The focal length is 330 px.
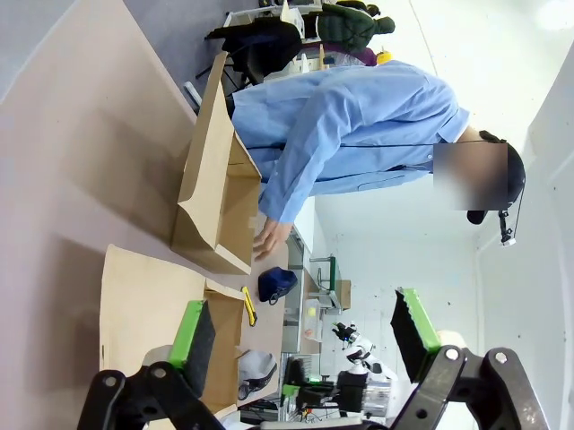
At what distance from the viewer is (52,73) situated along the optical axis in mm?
279

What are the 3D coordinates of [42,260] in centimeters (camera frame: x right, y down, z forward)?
(-26.7, 4.4, 28.3)

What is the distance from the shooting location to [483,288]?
10.067ft

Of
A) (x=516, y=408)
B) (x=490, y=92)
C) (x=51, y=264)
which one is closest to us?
(x=516, y=408)

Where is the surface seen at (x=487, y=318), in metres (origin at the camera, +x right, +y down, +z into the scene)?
(2.093, 1.032, 2.842)

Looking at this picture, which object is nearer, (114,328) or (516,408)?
(516,408)

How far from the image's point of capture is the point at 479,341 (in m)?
2.876

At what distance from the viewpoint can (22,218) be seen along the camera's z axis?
25.8 centimetres

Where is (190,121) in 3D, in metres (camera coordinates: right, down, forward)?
(-0.189, -0.193, 0.600)

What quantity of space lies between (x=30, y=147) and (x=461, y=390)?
1.313 ft

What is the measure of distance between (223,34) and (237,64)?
32.1 centimetres

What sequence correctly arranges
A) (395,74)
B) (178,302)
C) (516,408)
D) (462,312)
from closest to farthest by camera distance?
(516,408) → (178,302) → (395,74) → (462,312)

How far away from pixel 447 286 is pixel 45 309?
3.702m

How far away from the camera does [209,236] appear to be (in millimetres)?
479

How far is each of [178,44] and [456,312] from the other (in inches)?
141.14

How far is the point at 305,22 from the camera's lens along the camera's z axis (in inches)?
104.02

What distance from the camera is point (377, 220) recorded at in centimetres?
363.3

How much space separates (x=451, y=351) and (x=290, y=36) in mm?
2526

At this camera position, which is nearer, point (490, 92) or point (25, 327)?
point (25, 327)

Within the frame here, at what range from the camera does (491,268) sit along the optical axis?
2.969 metres

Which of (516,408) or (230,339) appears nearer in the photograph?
(516,408)

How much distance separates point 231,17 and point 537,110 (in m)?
2.978

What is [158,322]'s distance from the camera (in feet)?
1.204
